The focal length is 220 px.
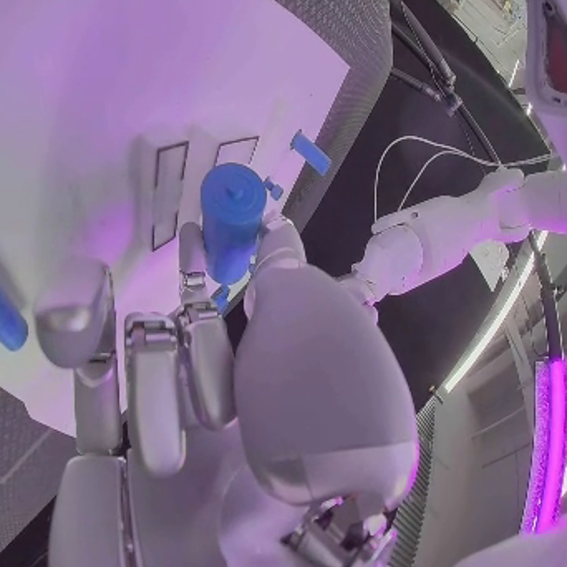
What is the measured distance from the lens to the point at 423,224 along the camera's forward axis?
0.35 metres

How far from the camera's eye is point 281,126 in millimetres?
189

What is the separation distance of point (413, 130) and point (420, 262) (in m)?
0.46

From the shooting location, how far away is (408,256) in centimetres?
33.6

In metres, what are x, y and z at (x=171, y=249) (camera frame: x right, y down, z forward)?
(-0.083, -0.021, 0.152)

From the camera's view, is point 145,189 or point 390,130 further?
point 390,130

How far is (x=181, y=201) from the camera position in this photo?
113 mm

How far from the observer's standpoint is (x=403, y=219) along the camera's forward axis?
14.47 inches

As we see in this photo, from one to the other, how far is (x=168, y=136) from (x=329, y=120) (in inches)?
11.13

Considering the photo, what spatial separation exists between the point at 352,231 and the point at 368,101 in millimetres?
402

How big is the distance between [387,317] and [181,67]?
3.663 ft

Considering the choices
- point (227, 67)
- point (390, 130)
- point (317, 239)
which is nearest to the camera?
point (227, 67)

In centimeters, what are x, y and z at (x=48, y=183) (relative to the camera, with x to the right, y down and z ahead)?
(-8.3, -3.1, 4.8)

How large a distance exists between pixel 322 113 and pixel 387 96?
49.7 centimetres

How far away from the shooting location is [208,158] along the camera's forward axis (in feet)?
0.35

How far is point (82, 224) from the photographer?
0.07m

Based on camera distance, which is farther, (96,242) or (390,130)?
(390,130)

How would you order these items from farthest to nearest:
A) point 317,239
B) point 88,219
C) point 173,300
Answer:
point 317,239, point 173,300, point 88,219

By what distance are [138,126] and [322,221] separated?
0.81 m

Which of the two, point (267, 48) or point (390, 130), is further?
point (390, 130)

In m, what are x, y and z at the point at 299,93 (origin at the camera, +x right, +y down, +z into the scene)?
(0.019, -0.139, 0.179)

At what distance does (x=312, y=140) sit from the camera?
28.6cm

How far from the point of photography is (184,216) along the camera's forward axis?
0.407ft
